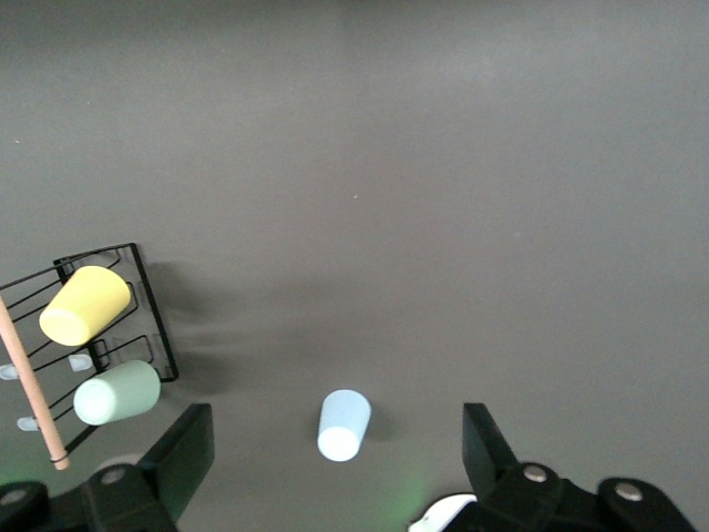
1. Is the yellow cup more than 9 cm in width? Answer yes or no.
No.
